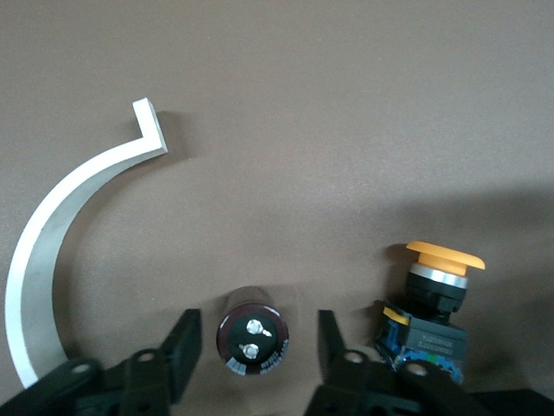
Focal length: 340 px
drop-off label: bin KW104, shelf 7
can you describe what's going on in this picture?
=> a curved whitish strip with a bent end is on the left, a dark round part with two metal terminals is near the bottom middle, and a push button with a yellow-orange cap is on the right. two black gripper fingers poke in from the bottom edge, and they don't seem to be holding anything.
Could you figure out which of the push button at (434, 308) and the spot at pixel (340, 30) is farther away? Use a full sentence.
=> When the push button at (434, 308) and the spot at pixel (340, 30) are compared by camera distance, the farther is the spot at pixel (340, 30).
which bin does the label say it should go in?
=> the label says bin KW104.
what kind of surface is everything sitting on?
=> a plain greyish-brown surface
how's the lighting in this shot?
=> it's a bit dim and uneven, with soft shadows and a darker area on the right.
